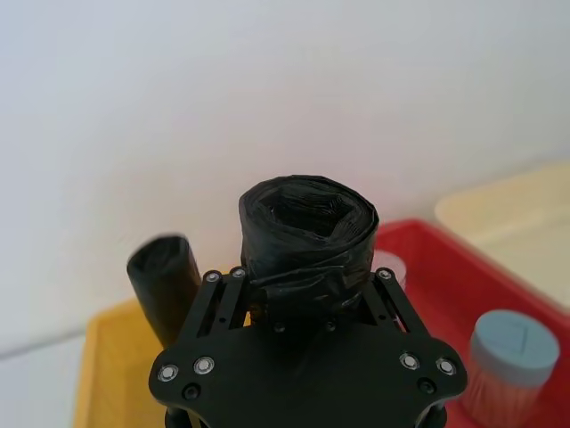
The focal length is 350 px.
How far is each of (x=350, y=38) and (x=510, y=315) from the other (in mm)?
288

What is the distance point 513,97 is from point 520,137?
7.2cm

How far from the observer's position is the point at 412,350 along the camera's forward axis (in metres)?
0.108

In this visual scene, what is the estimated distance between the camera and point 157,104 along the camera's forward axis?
29.9cm

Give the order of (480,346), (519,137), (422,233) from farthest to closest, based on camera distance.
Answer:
1. (519,137)
2. (422,233)
3. (480,346)

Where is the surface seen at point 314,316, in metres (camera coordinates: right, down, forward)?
(0.011, 0.036, 0.124)

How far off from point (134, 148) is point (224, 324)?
228 millimetres

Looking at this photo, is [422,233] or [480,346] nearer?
[480,346]

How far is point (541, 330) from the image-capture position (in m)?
0.250

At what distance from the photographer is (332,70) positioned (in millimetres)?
357

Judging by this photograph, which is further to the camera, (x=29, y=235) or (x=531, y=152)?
(x=531, y=152)

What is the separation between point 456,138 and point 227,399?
18.78 inches

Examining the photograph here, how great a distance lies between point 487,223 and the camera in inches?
18.57

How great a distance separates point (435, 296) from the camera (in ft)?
1.314

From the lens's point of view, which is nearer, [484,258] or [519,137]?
[484,258]

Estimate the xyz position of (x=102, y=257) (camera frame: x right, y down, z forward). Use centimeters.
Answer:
(-18.0, 4.2, 34.8)

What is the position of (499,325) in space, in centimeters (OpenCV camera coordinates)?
(15.9, 8.1, 25.7)

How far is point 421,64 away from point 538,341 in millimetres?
306

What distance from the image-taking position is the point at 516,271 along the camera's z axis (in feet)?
1.459

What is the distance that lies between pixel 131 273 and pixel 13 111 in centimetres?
16.1

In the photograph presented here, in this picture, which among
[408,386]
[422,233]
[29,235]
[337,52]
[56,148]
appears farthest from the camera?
[422,233]

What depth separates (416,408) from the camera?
9.2 centimetres

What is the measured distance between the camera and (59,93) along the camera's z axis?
26.6 centimetres
